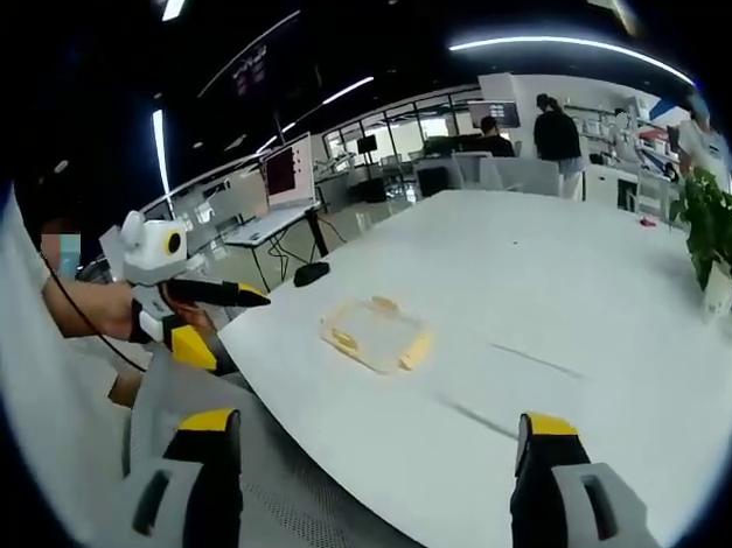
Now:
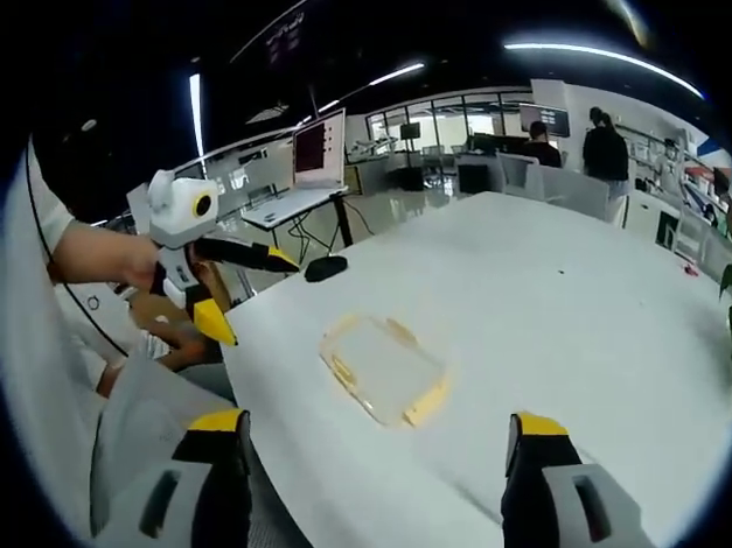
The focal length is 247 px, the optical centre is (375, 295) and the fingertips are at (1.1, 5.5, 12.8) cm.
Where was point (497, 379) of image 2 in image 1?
[473, 326]
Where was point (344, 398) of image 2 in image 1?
[346, 361]
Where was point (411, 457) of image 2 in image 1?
[412, 392]
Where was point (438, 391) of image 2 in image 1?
[423, 341]
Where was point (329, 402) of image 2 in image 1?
[335, 367]
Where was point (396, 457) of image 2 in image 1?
[399, 395]
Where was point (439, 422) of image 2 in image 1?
[431, 364]
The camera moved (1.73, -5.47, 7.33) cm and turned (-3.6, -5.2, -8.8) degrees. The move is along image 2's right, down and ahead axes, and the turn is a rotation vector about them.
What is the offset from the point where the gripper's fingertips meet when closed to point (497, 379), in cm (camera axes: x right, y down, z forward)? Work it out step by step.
Match in image 1: (473, 326)
Lens distortion: too large to triangulate
Estimated depth: about 25.7 cm
Right of the camera: about 14.7 cm
Down from the camera: about 10.0 cm
Offset = (right, down, depth) - fingertips = (14.7, 10.0, 25.7) - (1.1, 5.5, 12.8) = (13.6, 4.5, 12.9) cm
Between the fingers? no
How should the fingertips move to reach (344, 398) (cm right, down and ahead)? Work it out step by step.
Match in image 1: (346, 361)
Lens distortion: too large to triangulate
Estimated depth: about 27.8 cm
Right of the camera: about -3.7 cm
Down from the camera: about 12.4 cm
Offset = (right, down, depth) - fingertips = (-3.7, 12.4, 27.8) - (1.1, 5.5, 12.8) = (-4.8, 6.9, 15.0) cm
Between the fingers? no
